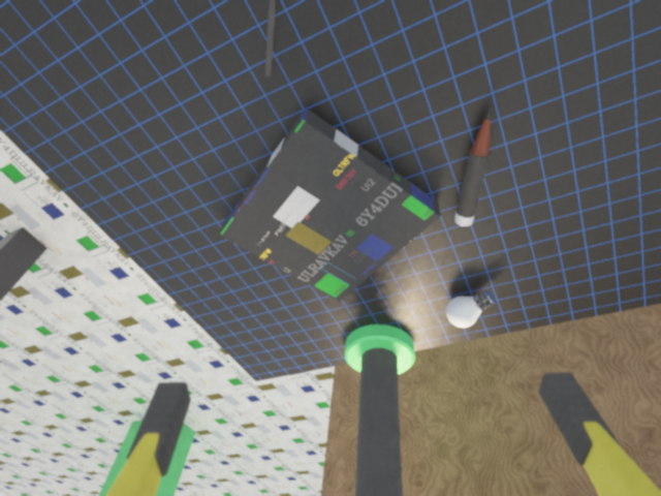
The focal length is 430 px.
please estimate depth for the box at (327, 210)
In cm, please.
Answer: It's 40.6 cm away.
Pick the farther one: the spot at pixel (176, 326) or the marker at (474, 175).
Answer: The farther one is the spot at pixel (176, 326).
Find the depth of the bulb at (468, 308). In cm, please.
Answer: The camera is 47.2 cm from the bulb at (468, 308).
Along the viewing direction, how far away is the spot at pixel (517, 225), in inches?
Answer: 16.7 in, roughly.
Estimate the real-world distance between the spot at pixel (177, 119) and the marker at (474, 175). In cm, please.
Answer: The distance is about 26.6 cm.
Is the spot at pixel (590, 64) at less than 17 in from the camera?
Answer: yes
